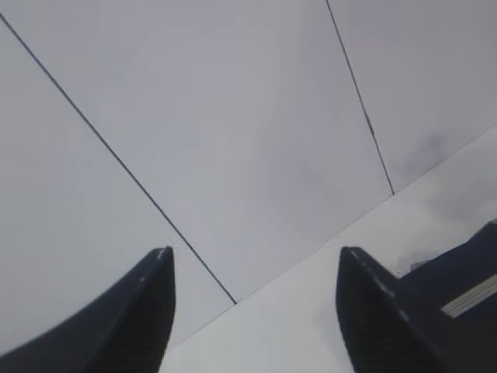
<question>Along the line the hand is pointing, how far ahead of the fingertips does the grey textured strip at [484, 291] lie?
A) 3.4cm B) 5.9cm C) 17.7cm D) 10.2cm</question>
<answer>C</answer>
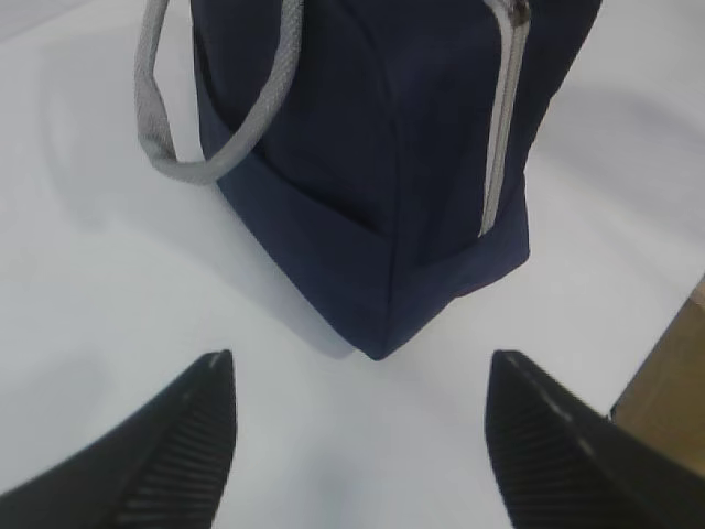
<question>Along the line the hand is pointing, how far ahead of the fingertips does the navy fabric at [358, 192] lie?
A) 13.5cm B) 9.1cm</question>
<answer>A</answer>
